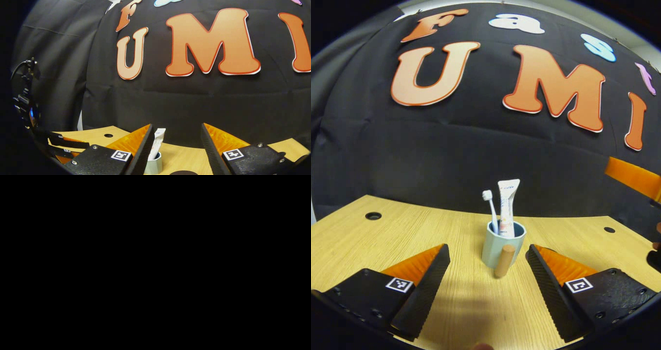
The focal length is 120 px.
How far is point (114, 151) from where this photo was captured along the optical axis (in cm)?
7.8

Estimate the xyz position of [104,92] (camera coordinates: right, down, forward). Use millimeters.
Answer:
(-370, 53, 748)

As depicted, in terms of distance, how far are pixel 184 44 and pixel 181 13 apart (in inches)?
7.18

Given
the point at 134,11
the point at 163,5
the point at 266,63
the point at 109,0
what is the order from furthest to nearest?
1. the point at 109,0
2. the point at 134,11
3. the point at 163,5
4. the point at 266,63

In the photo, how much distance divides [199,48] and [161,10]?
0.332 metres

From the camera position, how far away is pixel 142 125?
1.872ft

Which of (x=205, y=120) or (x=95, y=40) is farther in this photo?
(x=95, y=40)

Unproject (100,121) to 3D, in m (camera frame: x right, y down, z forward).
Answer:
(-0.447, 0.308, 0.783)

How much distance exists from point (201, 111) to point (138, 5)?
2.655ft

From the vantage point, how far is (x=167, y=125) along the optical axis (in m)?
0.483

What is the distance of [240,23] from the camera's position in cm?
24.2

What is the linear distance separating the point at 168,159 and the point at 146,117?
0.841ft

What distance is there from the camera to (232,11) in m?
0.250

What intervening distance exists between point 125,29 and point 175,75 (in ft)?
1.670

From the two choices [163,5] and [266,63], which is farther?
[163,5]

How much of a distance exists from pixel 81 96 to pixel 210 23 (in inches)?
39.57

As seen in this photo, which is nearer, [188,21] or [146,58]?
[188,21]

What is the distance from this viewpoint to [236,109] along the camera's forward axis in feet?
0.998

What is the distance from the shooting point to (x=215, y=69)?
1.085ft

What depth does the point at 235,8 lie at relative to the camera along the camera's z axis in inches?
9.32

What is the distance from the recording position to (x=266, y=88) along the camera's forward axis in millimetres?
228

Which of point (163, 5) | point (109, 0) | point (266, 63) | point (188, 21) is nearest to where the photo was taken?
point (266, 63)

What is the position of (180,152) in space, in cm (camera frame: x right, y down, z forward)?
(9.4, 33.8, 42.2)
